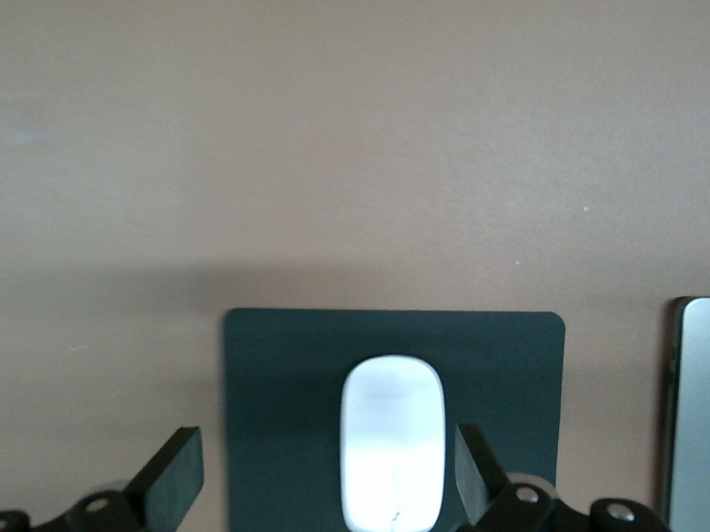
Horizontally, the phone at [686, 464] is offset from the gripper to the right.
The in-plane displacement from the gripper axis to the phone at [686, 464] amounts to 20.9 centimeters right and 6.4 centimeters down.
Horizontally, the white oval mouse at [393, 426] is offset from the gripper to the right.
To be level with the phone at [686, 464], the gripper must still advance 9.0 centimeters.
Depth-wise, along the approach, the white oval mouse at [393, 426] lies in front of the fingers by 8.2 centimeters.
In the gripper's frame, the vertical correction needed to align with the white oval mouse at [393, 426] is 3.5 centimeters down.
